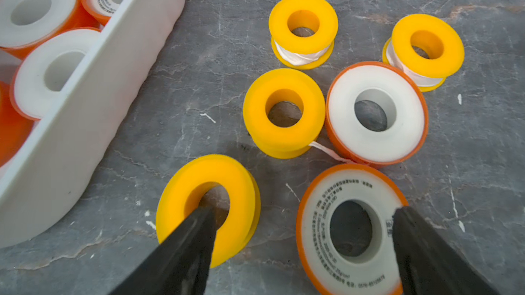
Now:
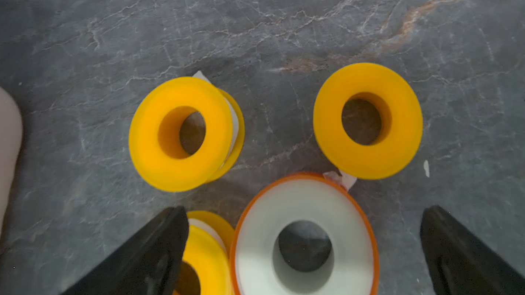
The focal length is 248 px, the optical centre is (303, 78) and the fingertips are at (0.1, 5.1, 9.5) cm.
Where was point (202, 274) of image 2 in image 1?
[305, 100]
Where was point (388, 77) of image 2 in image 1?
[443, 26]
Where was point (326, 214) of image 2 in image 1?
[393, 90]
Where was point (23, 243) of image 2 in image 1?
[164, 73]
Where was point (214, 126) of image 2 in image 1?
[325, 25]
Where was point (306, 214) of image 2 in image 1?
[379, 87]
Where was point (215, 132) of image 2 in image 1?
[326, 28]
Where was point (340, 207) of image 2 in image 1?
[403, 88]
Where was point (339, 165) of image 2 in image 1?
[405, 64]
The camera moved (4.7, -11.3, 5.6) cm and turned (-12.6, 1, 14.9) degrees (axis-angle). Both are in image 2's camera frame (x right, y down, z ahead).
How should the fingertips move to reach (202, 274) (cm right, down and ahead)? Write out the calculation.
In image 1: (305, 100)
Lens distortion: small
Without the rotation = (305, 100) rotated by (12.6, -1, -14.9) degrees = (299, 45)
Disparity in y = 45 - 274 = -229 px
Pixels from centre = 45 - 78 = -33 px
Depth = (focal length * move down - pixels from centre * move ahead) / disparity = (248 * (-11.3) - (-33) * 5.6) / (-229) = (-2802.4 - (-184.8)) / (-229) = -2617.6 / (-229) = 11.4 cm
Right of the camera: about -4.6 cm
Down from the camera: about 8.5 cm
From the fingertips = (right, down, depth) - fingertips = (-4.6, 8.5, 11.4) - (0.1, 5.1, 9.5) = (-4.7, 3.4, 1.9) cm
Is that point where the fingertips would close? no
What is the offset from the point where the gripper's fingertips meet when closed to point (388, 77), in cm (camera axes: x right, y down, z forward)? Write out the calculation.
In image 1: (443, 26)
Lens distortion: small
Without the rotation = (443, 26) rotated by (12.6, -1, -14.9) degrees = (423, -71)
Disparity in y = -71 - 77 = -148 px
Pixels from centre = -71 - 78 = -149 px
Depth = (focal length * move down - pixels from centre * move ahead) / disparity = (248 * (-11.3) - (-149) * 5.6) / (-148) = (-2802.4 - (-834.4)) / (-148) = -1968 / (-148) = 13.3 cm
Right of the camera = (x - centre x) * depth / focal length = (388 - 303) * 13.3 / 248 = 4.6 cm
Down from the camera = (y - centre y) * depth / focal length = (77 - 78) * 13.3 / 248 = -0.1 cm
From the fingertips = (right, down, depth) - fingertips = (4.6, -0.1, 13.3) - (0.1, 5.1, 9.5) = (4.5, -5.2, 3.8) cm
Is that point where the fingertips would close? no
